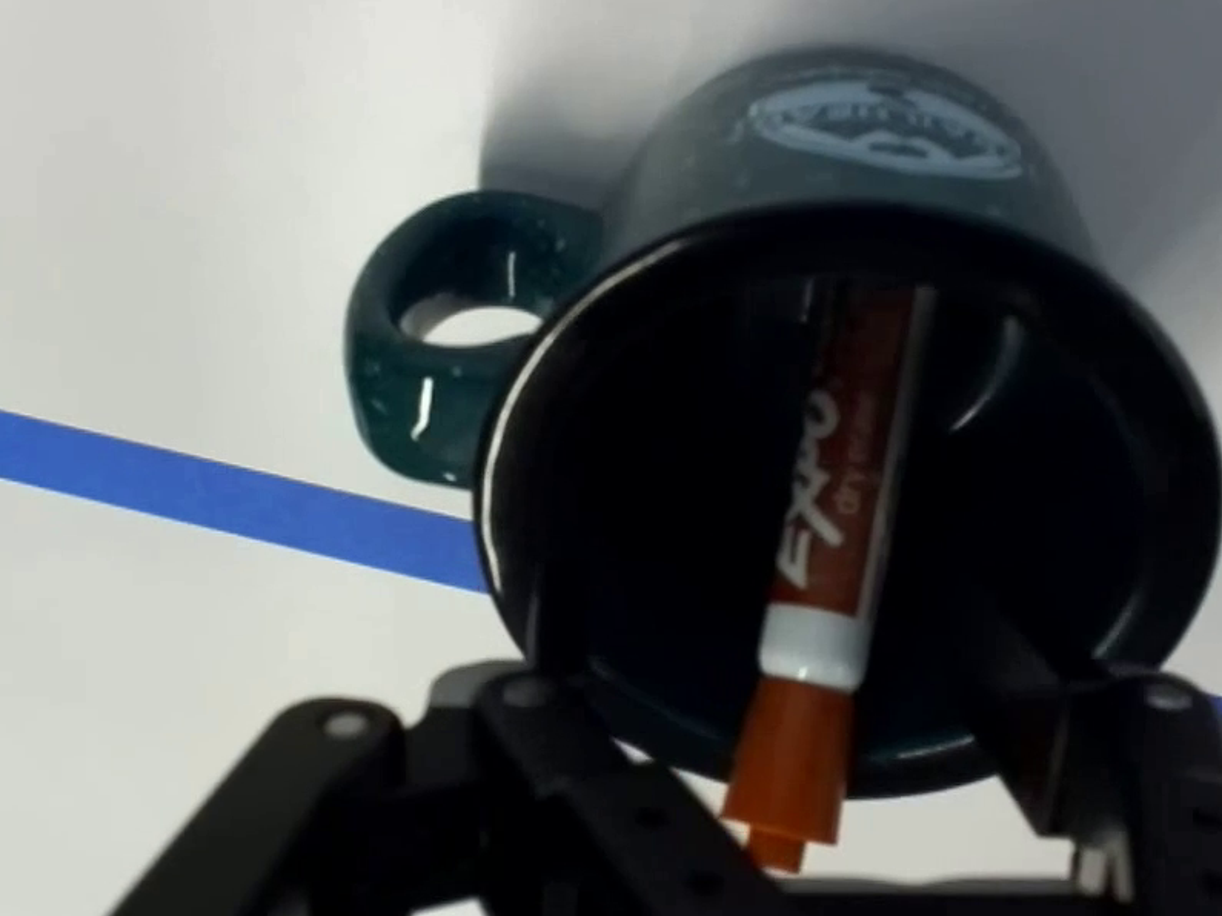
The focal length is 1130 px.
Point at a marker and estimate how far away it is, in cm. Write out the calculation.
Pixel: (846, 483)
Opposite edges: (775, 564), (878, 585)
Apparent span = sqrt((878 - 775)^2 + (585 - 564)^2) = 105 px
Physical span ≈ 1.6 cm
Depth = focal length * physical span / apparent span = 1130 * 1.6 / 105 = 17.2 cm
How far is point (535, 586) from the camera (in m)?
0.166
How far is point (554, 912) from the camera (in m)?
0.103
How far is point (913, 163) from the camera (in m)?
0.146
